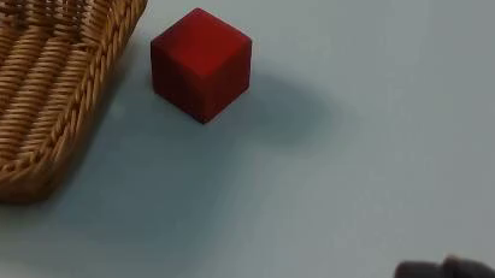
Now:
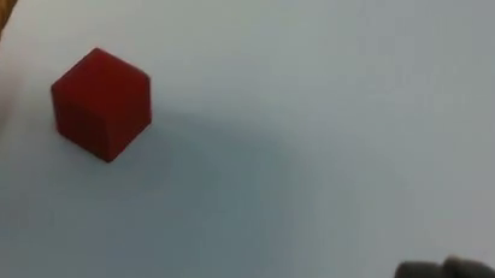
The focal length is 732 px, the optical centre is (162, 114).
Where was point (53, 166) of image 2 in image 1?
[147, 125]
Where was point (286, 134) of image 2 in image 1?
[387, 111]
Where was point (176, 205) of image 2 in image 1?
[270, 173]
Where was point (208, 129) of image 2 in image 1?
[306, 101]
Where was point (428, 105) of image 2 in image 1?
out of view
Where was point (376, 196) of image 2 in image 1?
[482, 181]
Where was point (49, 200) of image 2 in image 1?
[142, 158]
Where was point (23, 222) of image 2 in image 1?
[116, 176]
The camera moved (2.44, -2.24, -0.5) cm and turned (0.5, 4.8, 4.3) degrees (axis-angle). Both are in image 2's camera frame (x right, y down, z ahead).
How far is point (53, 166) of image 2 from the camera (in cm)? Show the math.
Match in image 1: (147, 125)
Lens distortion: small
Corrected for the turn = (147, 125) rotated by (-0.5, -4.8, -4.3) degrees = (87, 135)
Disparity in x = 87 - 53 = 34 px
Pixels from centre = 87 - 162 = -75 px
Depth = (focal length * move right - pixels from centre * move ahead) / disparity = (732 * 2.44 - (-75) * (-0.5)) / 34 = (1786.08 - 37.5) / 34 = 1748.58 / 34 = 51.4 cm
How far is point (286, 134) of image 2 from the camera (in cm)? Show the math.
Match in image 1: (387, 111)
Lens distortion: small
Corrected for the turn = (387, 111) rotated by (-0.5, -4.8, -4.3) degrees = (321, 103)
Disparity in x = 321 - 286 = 35 px
Pixels from centre = 321 - 162 = 159 px
Depth = (focal length * move right - pixels from centre * move ahead) / disparity = (732 * 2.44 - 159 * (-0.5)) / 35 = (1786.08 - (-79.5)) / 35 = 1865.58 / 35 = 53.3 cm
